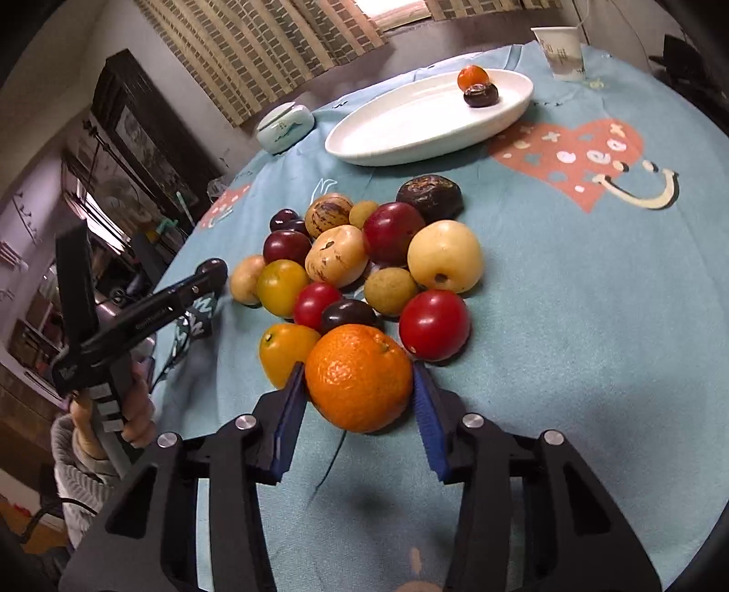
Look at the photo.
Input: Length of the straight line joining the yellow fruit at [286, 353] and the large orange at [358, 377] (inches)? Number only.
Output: 1.8
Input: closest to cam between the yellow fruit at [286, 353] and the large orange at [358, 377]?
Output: large orange
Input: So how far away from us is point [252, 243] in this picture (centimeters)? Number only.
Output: 31.2
